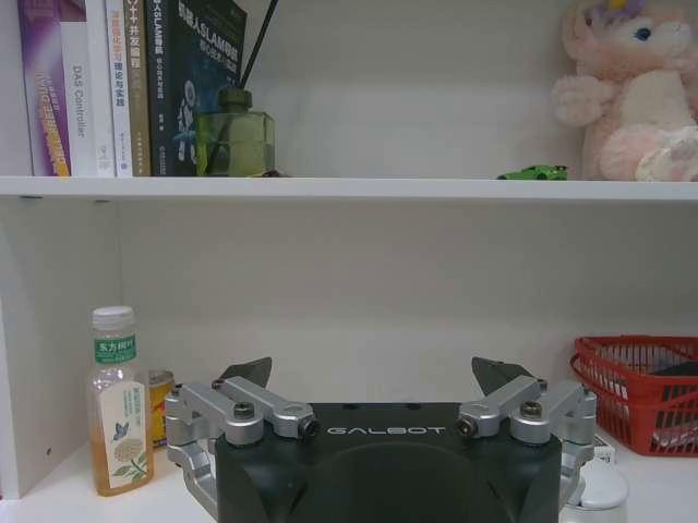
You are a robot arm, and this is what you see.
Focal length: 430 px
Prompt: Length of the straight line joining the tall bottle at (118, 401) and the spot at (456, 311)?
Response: 0.488m

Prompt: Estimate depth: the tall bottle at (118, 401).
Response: 0.463m

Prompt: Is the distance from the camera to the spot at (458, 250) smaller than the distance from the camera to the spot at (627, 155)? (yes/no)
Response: no

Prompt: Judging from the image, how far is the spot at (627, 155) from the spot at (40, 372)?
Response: 0.732m

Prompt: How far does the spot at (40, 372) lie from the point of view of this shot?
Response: 0.499m

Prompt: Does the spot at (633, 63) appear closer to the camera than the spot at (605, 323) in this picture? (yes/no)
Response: yes

